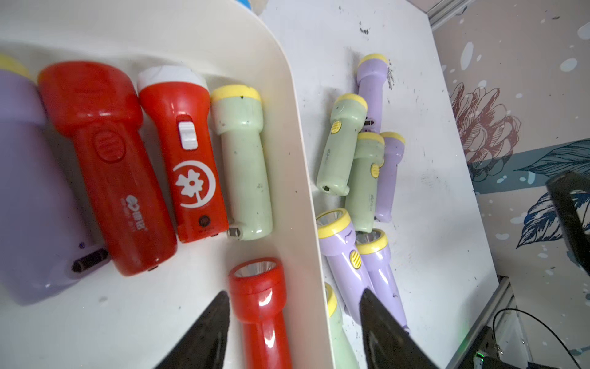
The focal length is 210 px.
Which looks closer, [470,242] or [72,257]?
[72,257]

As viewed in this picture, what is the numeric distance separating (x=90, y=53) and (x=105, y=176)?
0.102 metres

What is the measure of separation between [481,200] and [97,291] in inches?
31.76

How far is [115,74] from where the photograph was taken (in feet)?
0.421

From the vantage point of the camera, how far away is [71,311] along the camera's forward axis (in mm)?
128

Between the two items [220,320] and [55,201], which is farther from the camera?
[55,201]

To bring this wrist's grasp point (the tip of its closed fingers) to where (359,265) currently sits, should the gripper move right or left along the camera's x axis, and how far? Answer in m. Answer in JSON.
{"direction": "right", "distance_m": 0.069}

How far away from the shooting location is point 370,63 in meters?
0.310

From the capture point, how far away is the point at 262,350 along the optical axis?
6.04 inches

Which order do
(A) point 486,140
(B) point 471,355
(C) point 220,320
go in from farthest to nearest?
1. (A) point 486,140
2. (B) point 471,355
3. (C) point 220,320

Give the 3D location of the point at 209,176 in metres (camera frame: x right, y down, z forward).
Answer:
(-0.063, -0.003, 0.153)

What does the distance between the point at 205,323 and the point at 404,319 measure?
0.265 meters

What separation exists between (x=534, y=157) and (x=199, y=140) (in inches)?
28.98

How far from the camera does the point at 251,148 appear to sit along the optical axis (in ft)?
0.567

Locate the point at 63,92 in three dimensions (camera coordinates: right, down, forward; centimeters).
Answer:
(-12.6, -4.5, 11.3)

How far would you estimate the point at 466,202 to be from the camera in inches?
19.76

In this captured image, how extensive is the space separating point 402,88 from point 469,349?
1.565 ft

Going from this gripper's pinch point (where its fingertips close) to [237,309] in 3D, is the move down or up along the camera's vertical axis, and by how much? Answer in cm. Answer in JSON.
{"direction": "down", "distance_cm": 3.8}

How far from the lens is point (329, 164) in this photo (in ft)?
0.785

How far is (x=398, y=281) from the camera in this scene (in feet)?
1.022

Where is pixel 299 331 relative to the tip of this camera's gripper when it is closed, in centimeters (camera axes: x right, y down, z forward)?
(0.4, 6.0, 6.7)

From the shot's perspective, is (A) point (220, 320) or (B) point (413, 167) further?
(B) point (413, 167)

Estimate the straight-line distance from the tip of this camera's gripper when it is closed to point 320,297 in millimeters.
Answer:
57

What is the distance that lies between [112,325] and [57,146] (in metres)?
0.115

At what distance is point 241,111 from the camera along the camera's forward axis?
0.167 m

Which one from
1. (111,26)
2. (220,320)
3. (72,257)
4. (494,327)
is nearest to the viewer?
(220,320)

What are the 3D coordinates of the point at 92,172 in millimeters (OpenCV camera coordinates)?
(-115, -4, 118)
